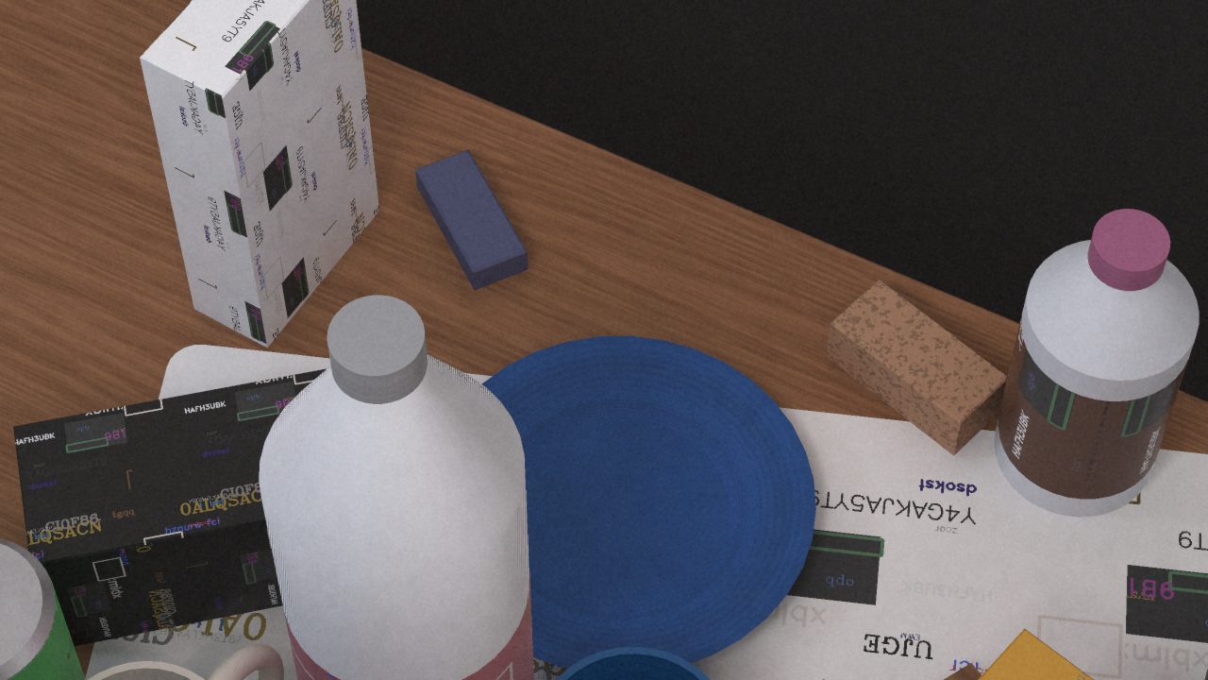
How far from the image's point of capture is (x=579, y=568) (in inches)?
44.81

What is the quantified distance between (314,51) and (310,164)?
64 mm

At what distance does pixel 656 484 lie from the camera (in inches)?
45.70

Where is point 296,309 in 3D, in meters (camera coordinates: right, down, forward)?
(-0.137, -0.014, 1.214)

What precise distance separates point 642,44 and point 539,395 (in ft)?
1.862

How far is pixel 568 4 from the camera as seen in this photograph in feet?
5.603

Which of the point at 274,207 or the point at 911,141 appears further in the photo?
the point at 911,141

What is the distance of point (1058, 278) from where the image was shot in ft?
3.536

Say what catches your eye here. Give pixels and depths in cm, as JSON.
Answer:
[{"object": "box", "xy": [154, 508], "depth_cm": 107.6}]

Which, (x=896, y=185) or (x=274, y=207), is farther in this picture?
(x=896, y=185)

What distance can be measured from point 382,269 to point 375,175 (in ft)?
0.141

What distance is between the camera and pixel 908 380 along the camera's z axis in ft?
3.815

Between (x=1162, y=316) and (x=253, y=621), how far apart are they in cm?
39.1

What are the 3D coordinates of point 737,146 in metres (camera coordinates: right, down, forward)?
(0.085, -0.123, 1.736)

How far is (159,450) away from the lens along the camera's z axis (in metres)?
1.091

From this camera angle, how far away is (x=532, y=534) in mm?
1147

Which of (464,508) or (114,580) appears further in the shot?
(114,580)

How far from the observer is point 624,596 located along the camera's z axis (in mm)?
1131
